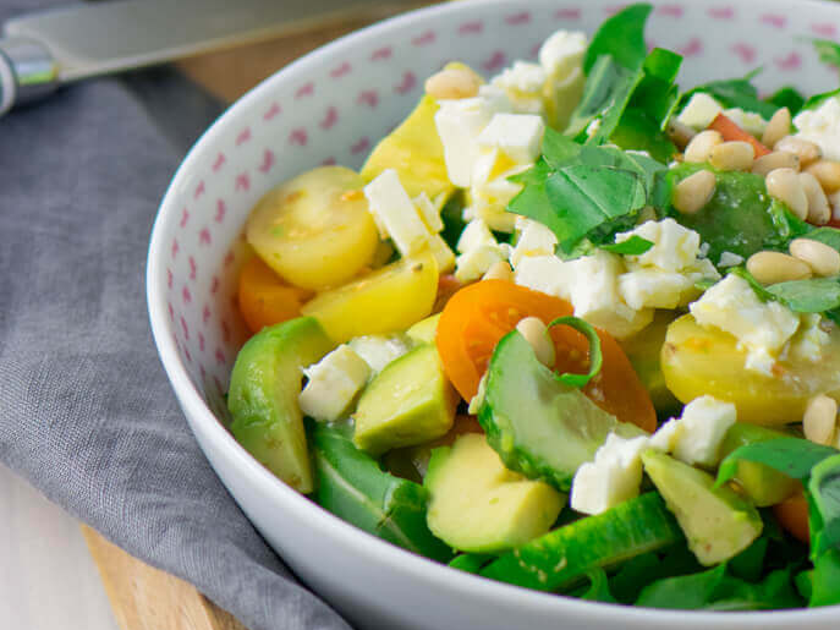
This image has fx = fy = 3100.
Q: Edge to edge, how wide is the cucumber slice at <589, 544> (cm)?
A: 3cm.
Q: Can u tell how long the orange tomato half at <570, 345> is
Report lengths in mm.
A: 33mm.
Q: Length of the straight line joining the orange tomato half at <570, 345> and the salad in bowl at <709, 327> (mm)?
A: 22mm.
